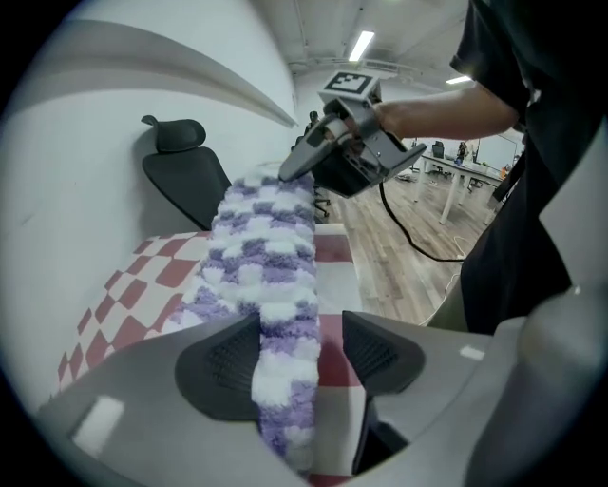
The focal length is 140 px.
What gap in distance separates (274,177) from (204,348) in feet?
0.618

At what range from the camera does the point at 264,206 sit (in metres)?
0.160

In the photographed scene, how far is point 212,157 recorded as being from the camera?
24.94 inches

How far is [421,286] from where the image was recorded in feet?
2.987

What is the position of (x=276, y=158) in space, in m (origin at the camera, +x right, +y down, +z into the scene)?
(-0.409, -1.296, 2.000)

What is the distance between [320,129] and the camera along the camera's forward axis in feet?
0.482

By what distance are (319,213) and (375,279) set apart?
119.4 centimetres

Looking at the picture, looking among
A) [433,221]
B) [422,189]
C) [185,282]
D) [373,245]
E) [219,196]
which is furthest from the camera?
[422,189]

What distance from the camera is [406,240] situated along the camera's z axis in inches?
53.23

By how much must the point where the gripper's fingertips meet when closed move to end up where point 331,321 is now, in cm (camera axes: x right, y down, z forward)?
(1.9, 2.5, 1.8)

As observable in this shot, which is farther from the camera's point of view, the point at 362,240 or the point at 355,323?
the point at 362,240

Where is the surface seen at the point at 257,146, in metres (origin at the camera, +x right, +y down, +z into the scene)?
(-0.496, -1.039, 1.349)

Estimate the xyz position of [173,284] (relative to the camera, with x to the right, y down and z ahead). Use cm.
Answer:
(-21.4, 7.0, 18.2)

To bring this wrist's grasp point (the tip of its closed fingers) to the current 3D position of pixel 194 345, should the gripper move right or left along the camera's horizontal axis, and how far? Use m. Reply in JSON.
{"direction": "left", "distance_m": 0.049}

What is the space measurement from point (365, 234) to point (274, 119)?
2.241 meters

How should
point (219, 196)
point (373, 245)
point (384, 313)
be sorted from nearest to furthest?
point (219, 196)
point (384, 313)
point (373, 245)

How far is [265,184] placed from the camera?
175 millimetres

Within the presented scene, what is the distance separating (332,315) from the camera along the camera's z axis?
0.133m

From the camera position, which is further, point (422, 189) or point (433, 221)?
point (422, 189)

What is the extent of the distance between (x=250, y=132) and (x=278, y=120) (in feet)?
4.808

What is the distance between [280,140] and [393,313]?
2.823 meters

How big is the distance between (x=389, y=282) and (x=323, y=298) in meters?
1.095

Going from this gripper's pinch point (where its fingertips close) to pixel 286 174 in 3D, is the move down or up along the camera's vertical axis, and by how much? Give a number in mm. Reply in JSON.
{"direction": "up", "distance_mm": 142}

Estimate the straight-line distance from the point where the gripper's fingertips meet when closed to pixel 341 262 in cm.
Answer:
9.3

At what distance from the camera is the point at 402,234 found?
142.9 centimetres

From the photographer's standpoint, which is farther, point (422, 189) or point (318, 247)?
point (422, 189)

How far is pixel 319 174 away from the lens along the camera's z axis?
0.206m
